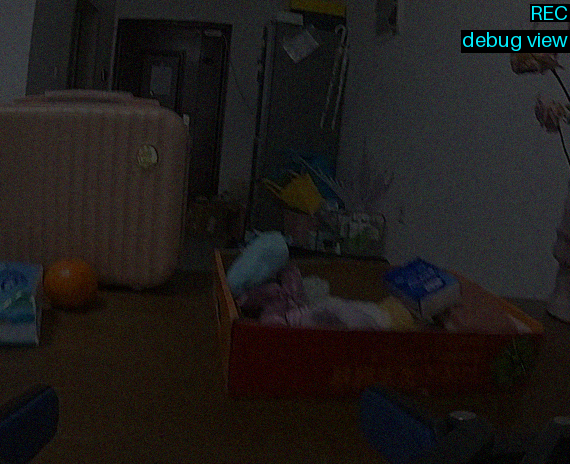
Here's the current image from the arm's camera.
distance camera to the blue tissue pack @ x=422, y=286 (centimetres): 47.0
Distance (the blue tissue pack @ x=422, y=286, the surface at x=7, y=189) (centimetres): 50.6
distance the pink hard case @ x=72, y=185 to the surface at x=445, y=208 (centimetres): 147.1
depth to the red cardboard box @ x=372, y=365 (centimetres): 39.4
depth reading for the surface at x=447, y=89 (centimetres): 173.8
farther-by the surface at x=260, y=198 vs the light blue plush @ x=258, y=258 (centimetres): 275.2
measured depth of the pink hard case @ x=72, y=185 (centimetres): 54.5
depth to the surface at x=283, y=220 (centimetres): 320.7
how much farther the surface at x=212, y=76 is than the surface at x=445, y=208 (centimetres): 296.5
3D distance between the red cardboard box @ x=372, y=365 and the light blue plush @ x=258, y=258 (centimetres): 16.3
